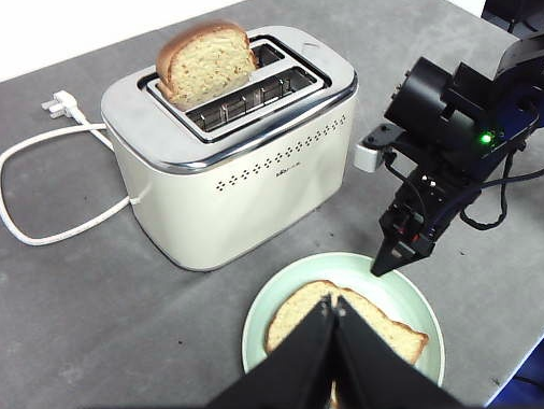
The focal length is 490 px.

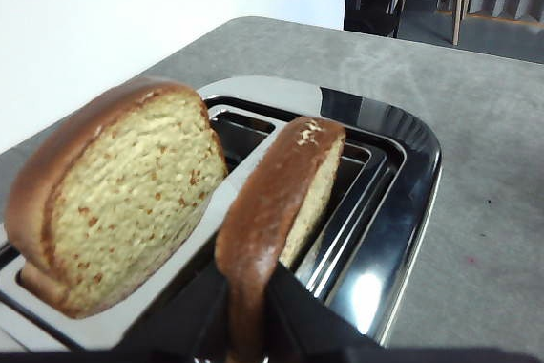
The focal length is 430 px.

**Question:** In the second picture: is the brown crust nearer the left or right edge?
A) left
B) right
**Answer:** A

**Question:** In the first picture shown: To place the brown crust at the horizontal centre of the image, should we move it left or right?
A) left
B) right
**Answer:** B

